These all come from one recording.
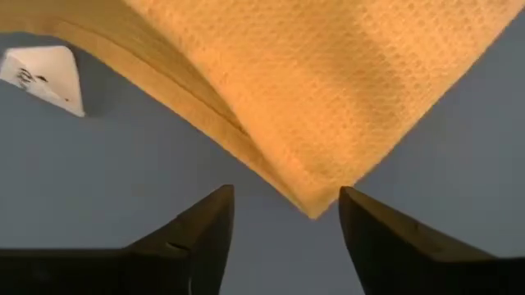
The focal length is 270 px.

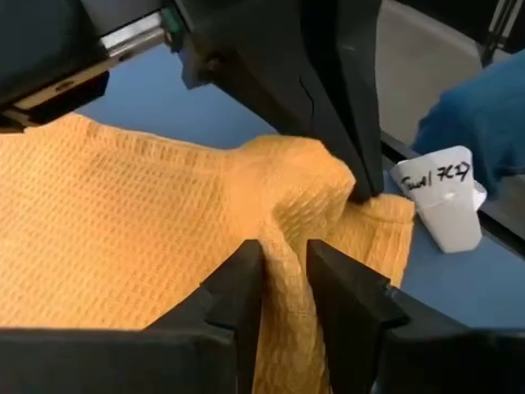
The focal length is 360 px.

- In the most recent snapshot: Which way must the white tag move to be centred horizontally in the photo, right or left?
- left
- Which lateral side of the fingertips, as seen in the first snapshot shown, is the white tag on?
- left
